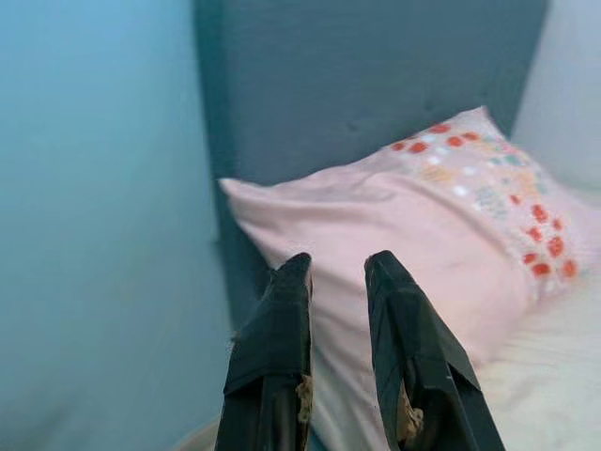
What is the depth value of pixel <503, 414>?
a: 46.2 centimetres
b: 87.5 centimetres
a
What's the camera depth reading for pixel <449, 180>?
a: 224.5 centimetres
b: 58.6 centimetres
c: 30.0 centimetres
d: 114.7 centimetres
b
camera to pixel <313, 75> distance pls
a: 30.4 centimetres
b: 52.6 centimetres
b
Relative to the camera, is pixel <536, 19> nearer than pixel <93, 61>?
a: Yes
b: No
b
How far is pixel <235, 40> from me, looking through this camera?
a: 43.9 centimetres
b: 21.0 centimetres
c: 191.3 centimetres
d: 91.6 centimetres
a
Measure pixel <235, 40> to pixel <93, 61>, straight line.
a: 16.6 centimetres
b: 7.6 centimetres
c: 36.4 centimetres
a
